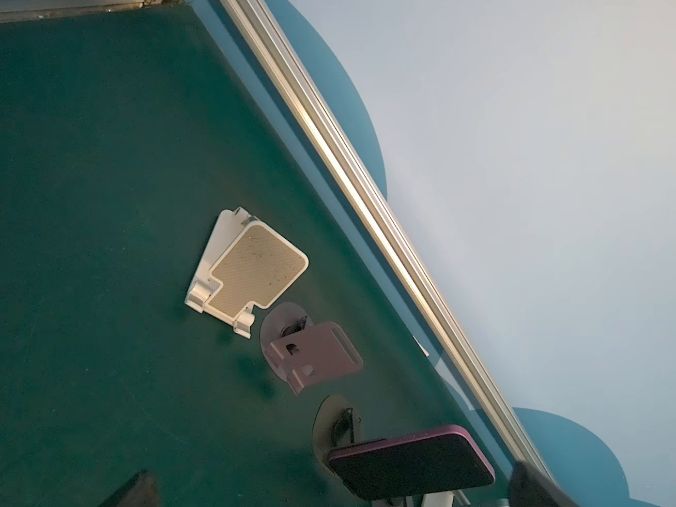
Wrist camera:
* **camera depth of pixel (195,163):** 14.6 in
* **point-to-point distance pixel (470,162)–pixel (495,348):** 11.1 in
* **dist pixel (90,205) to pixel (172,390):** 6.1 in
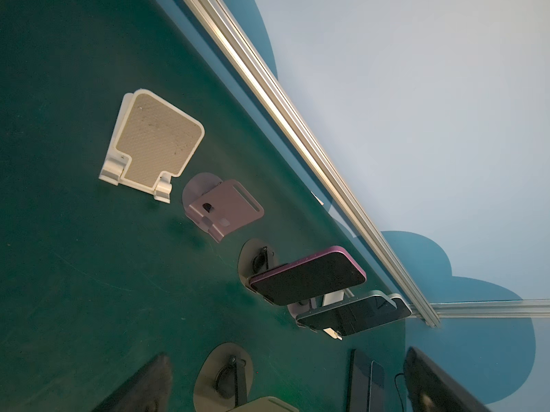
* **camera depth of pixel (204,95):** 15.4 in
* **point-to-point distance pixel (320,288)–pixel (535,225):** 19.0 in
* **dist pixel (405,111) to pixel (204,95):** 12.7 in
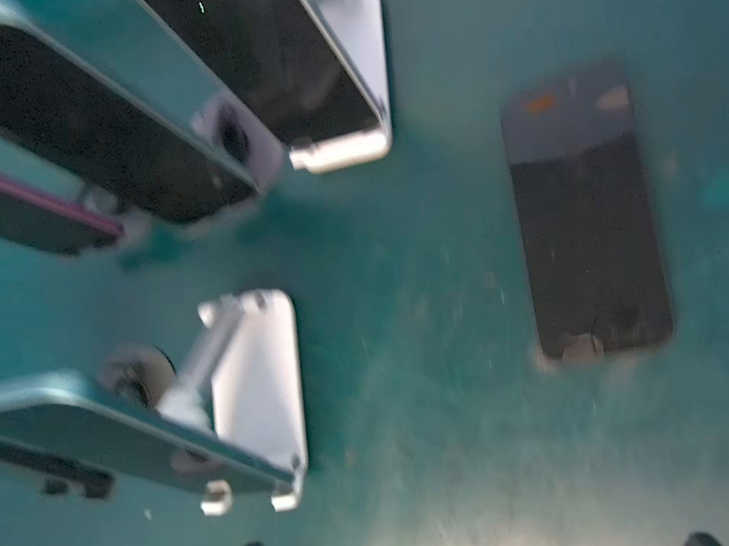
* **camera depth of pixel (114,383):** 16.0 in
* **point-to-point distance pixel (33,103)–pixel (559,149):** 10.1 in
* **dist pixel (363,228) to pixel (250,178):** 2.9 in
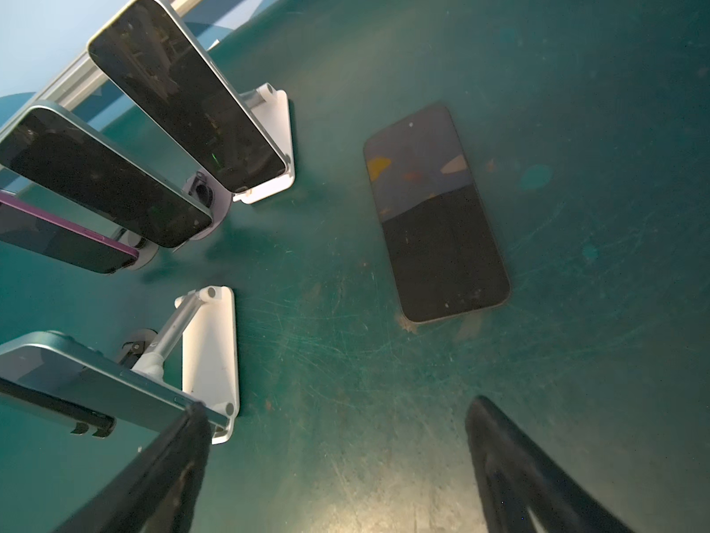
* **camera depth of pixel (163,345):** 9.1 in
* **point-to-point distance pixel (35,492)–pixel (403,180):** 21.5 in
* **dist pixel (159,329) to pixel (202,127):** 8.6 in
